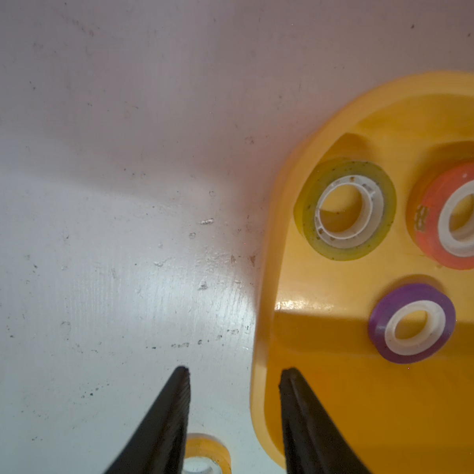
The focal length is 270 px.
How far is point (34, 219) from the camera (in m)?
0.147
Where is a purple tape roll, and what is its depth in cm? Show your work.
Pixel: (416, 297)
Opposite edges: (375, 347), (448, 298)
Span in pixels = sqrt((448 - 375)^2 + (347 - 298)^2) = 88 px
Real span: about 5.3 cm
Distance = focal length * real span / span in pixels = 270 * 5.3 / 88 = 16.3 cm
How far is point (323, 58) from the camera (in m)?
0.130
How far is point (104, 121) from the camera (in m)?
0.134
